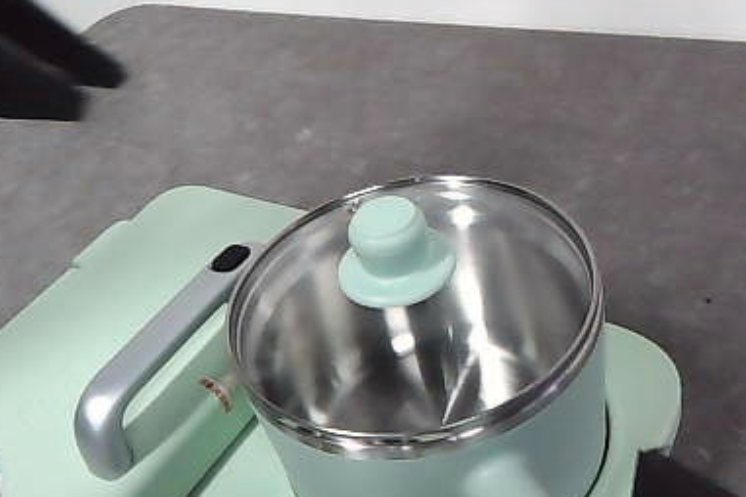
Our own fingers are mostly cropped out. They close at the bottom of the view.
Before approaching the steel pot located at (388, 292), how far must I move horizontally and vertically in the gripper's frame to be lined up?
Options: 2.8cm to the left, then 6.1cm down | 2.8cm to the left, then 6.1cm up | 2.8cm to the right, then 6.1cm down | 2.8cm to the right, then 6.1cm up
2.8cm to the right, then 6.1cm down

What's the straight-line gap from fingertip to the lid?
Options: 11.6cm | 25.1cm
25.1cm

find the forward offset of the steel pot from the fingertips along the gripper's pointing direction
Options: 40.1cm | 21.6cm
21.6cm

